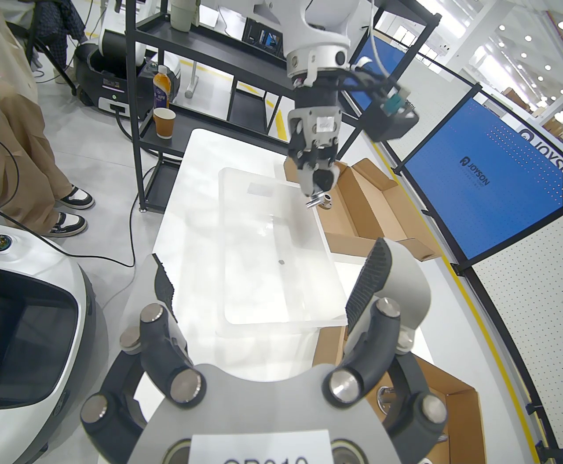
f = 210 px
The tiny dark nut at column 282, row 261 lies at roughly 0.415 m from the camera.
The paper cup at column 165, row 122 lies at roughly 0.805 m from the camera.
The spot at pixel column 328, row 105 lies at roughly 0.261 m from the camera.
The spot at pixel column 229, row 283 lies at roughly 0.350 m from the camera.
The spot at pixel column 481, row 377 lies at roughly 1.084 m from the camera.
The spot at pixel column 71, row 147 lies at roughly 1.227 m from the camera.
